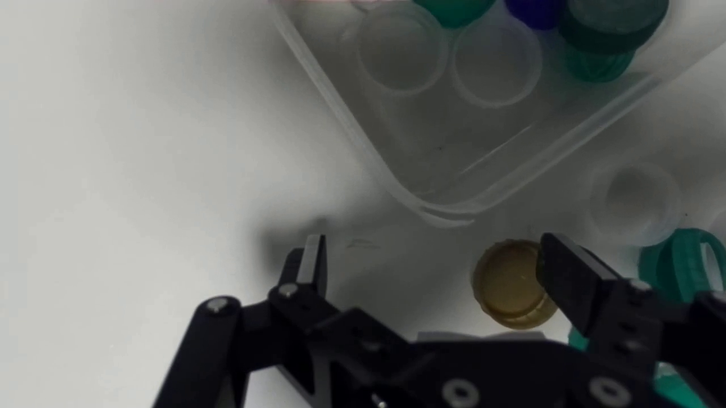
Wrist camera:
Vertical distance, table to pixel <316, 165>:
0 millimetres
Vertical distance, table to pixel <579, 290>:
51 millimetres
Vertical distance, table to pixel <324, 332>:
80 millimetres
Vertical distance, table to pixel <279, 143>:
0 millimetres
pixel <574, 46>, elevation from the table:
20 millimetres
